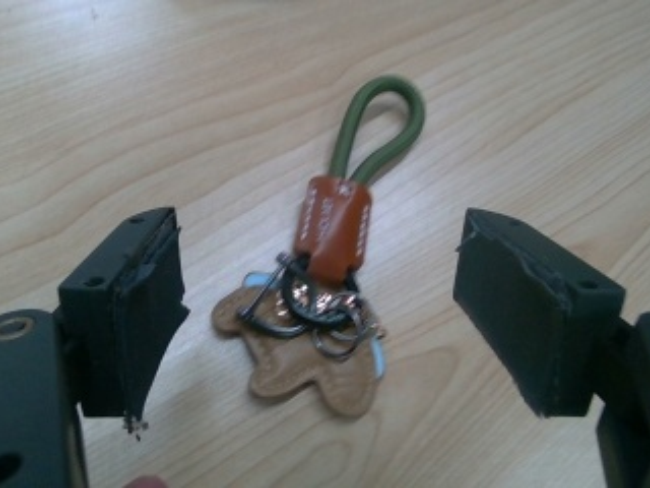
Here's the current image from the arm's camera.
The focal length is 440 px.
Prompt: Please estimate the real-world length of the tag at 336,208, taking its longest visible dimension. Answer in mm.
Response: 40 mm

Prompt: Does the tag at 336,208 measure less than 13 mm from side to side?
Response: Nope

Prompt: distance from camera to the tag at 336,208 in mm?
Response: 161 mm

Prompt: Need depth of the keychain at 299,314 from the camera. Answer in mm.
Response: 142 mm

